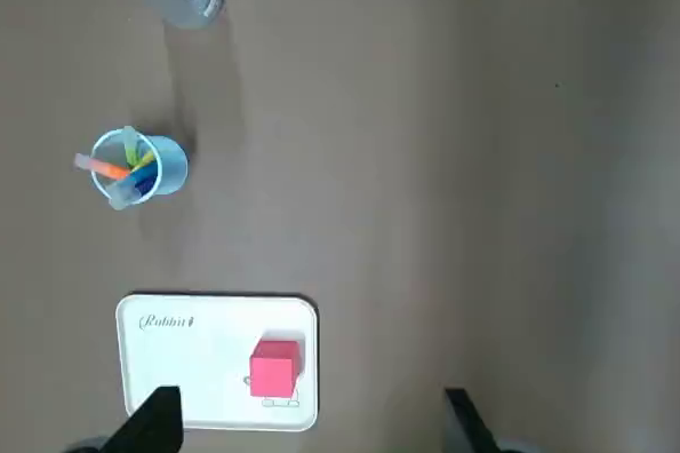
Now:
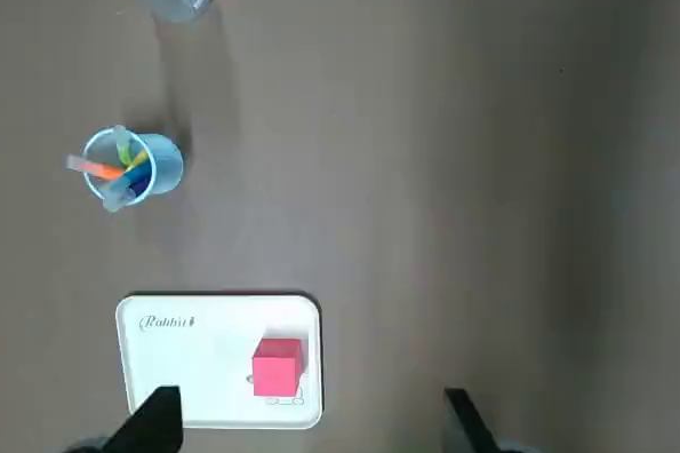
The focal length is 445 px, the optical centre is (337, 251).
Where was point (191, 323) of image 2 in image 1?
[190, 323]
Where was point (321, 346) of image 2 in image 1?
[318, 347]
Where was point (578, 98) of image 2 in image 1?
[572, 111]
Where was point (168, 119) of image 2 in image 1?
[175, 123]
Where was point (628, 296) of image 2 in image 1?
[619, 305]
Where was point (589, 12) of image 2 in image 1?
[582, 29]
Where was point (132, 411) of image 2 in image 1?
[129, 411]
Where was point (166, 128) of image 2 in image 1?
[172, 131]
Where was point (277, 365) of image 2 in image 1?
[274, 366]
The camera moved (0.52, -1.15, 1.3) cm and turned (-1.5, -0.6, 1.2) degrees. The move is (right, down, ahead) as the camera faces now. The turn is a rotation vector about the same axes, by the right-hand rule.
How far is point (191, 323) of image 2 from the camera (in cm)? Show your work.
Match in image 1: (190, 323)
Lens distortion: small
With the camera's turn undone = (190, 323) rotated by (1.5, 0.6, -1.2) degrees = (197, 314)
Parallax in y = 314 - 323 = -9 px, too small to triangulate
Estimated depth ≈ 66.8 cm
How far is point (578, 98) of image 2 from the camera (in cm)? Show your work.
Match in image 1: (572, 111)
Lens distortion: small
With the camera's turn undone = (572, 111) rotated by (1.5, 0.6, -1.2) degrees = (577, 92)
Parallax in y = 92 - 98 = -6 px, too small to triangulate
Estimated depth ≈ 57.4 cm
